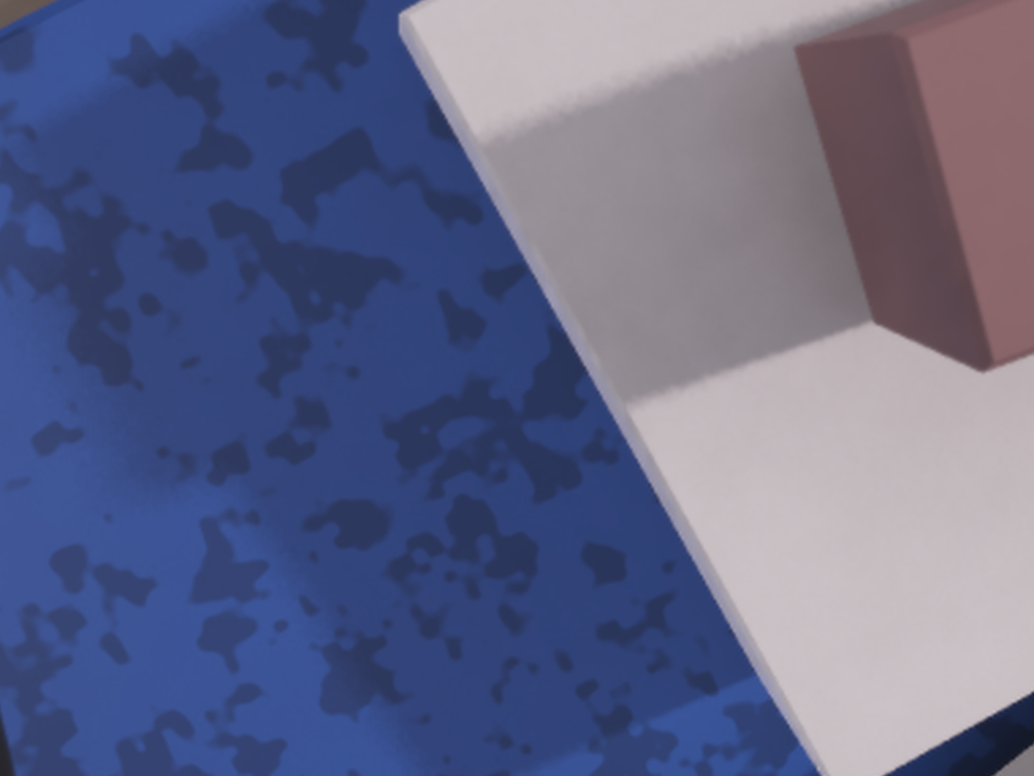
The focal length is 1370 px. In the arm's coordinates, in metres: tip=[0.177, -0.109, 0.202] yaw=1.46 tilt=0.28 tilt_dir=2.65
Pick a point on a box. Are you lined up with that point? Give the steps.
Box: at (747, 294)
Spot straight below the gripper: (465, 370)
Error right in the picture ≈ 0.032 m
Error up in the picture ≈ 0.018 m
Picture right, in the arm's axes = (cos(yaw), sin(yaw)) = (cos(1.46), sin(1.46)) = (0.111, 0.994)
Picture up, in the arm's axes = (-sin(yaw), cos(yaw)) = (-0.994, 0.111)
Move = error right × picture right + error up × picture up = 0.032 × (0.111, 0.994) + 0.018 × (-0.994, 0.111) = (-0.014, 0.034) m
Target = tip + move = (0.177, -0.109) + (-0.014, 0.034) = (0.163, -0.075) m
Distance to move = √((-0.014)² + 0.034²) = 0.037 m
Lined up (within 0.02 m)? 0.037 ≥ 0.02, so no
